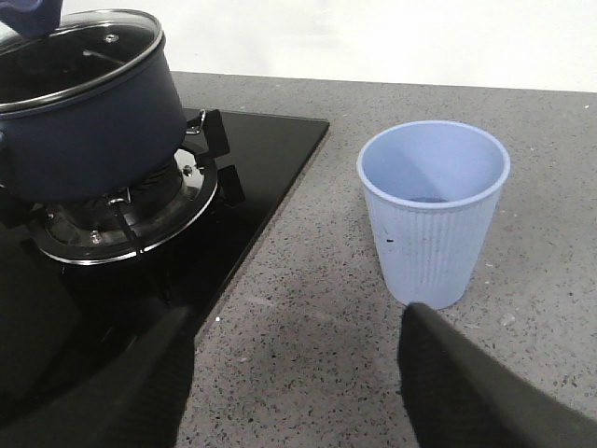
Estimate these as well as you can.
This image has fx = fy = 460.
Edge to edge, the pale blue ribbed cup spans eight centimetres.
Physically, the pale blue ribbed cup is about twelve centimetres in length.
